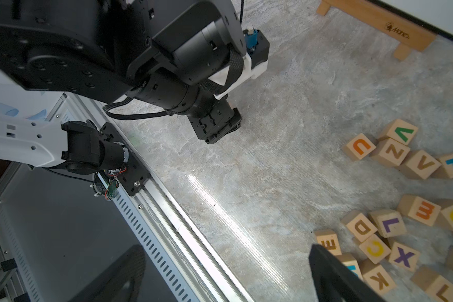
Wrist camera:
(1) If the gripper needs to reach the block at (355,220), does it go left or right from the camera's viewpoint?
Solution: right
(2) Is it false that the block at (355,220) sits right of the photo's centre?
Solution: no
